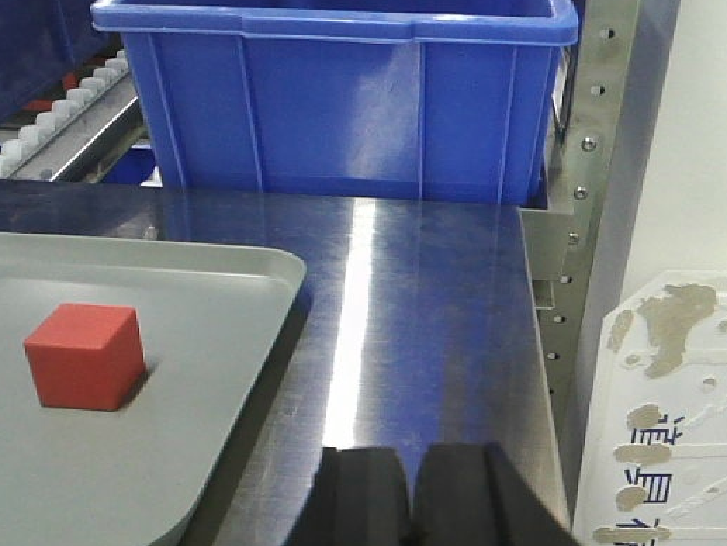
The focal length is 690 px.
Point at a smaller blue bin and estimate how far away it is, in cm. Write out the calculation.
Pixel: (405, 94)
Edge pixels: (141, 97), (549, 97)
Size in the image = 549 - 141 = 408 px
Physical size ≈ 32.2 cm
Depth = focal length · physical size / size in the image = 690 · 32.2 / 408 = 54.5 cm
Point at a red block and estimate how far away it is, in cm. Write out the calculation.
Pixel: (83, 352)
Edge pixels: (84, 304), (84, 408)
Size in the image = 408 - 304 = 104 px
Physical size ≈ 4.9 cm
Depth = focal length · physical size / size in the image = 690 · 4.9 / 104 = 32.5 cm
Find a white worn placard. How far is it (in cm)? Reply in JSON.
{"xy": [722, 373], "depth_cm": 84.4}
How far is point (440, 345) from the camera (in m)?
0.385
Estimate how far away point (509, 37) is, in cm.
48.5
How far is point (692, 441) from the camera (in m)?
0.885
